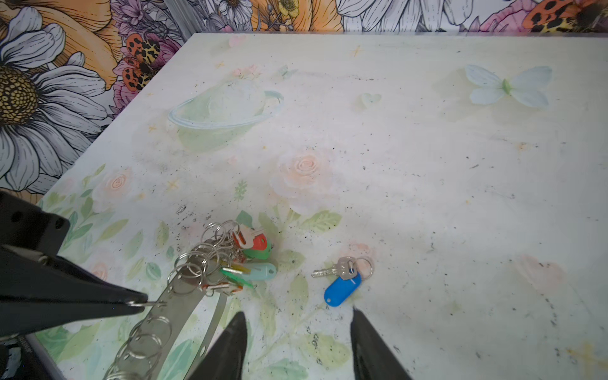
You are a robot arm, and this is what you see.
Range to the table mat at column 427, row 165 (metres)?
0.287 meters
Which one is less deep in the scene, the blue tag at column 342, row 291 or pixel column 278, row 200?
the blue tag at column 342, row 291
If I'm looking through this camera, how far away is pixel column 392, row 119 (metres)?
0.333 meters
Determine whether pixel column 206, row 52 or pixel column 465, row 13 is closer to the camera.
pixel column 465, row 13
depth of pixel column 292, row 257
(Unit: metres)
0.275 meters
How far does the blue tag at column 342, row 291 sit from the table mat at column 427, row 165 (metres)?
0.195 meters
